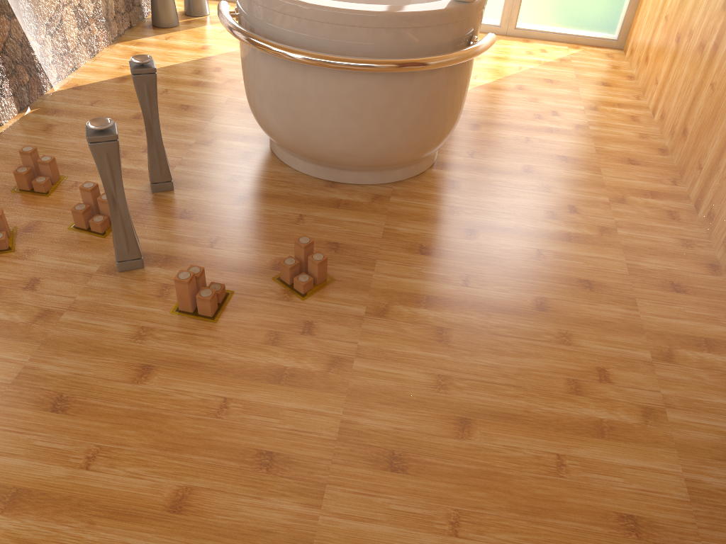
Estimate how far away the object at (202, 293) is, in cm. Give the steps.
Edge pixels: (173, 279), (233, 292)
Actual span ≈ 17.6 cm
Span in pixels = √((233 − 173)² + (292 − 279)²) = 61 px
Focal length ≈ 630 px
Depth = focal length × actual span / span in pixels = 630 × 17.6 / 61 = 181.8 cm
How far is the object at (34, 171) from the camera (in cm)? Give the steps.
Edge pixels: (14, 177), (64, 177)
Actual span ≈ 17.7 cm
Span in pixels = 64 − 14 = 50 px
Depth = focal length × actual span / span in pixels = 630 × 17.7 / 50 = 223.0 cm
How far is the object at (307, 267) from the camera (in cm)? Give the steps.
Edge pixels: (313, 240), (280, 284)
Actual span ≈ 16.7 cm
Span in pixels = √((313 − 280)² + (284 − 240)²) = 55 px
Depth = focal length × actual span / span in pixels = 630 × 16.7 / 55 = 191.3 cm
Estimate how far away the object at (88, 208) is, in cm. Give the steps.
Edge pixels: (91, 181), (91, 232)
Actual span ≈ 16.9 cm
Span in pixels = 232 − 181 = 51 px
Depth = focal length × actual span / span in pixels = 630 × 16.9 / 51 = 208.8 cm
